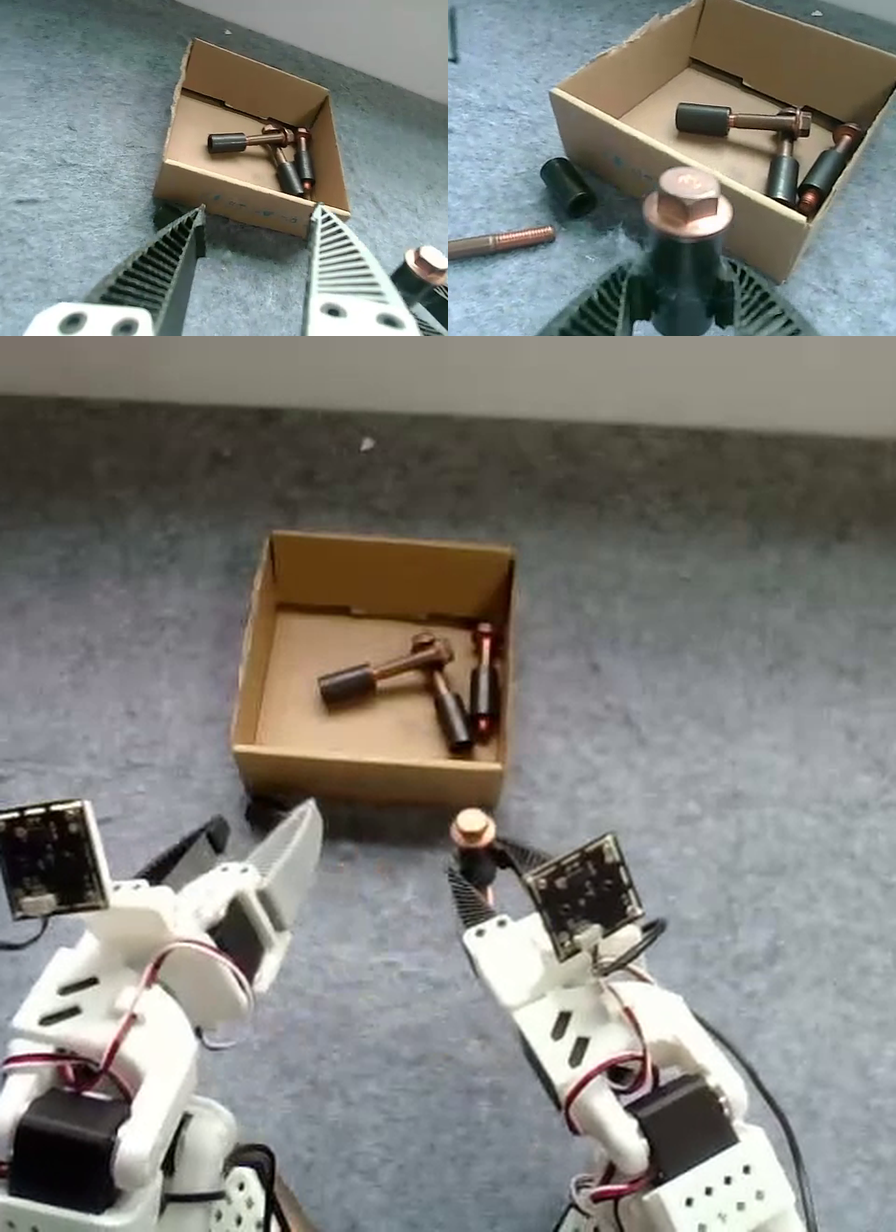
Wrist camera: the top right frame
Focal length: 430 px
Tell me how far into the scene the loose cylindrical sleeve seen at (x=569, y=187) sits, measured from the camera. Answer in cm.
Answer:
approximately 23.7 centimetres
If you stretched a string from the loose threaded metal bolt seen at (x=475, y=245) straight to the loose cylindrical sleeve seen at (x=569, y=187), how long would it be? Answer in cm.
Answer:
approximately 5.2 centimetres
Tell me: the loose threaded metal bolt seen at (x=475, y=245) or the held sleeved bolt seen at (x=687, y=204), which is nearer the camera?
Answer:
the held sleeved bolt
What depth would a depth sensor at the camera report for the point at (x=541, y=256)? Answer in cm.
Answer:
approximately 22.6 centimetres
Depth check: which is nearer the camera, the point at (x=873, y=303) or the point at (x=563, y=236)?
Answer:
the point at (x=873, y=303)
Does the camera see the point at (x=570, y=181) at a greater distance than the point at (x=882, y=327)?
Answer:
yes
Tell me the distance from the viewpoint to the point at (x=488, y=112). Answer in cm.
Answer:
approximately 30.6 centimetres
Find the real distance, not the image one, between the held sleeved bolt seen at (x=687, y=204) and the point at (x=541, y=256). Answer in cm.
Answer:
approximately 15.2 centimetres
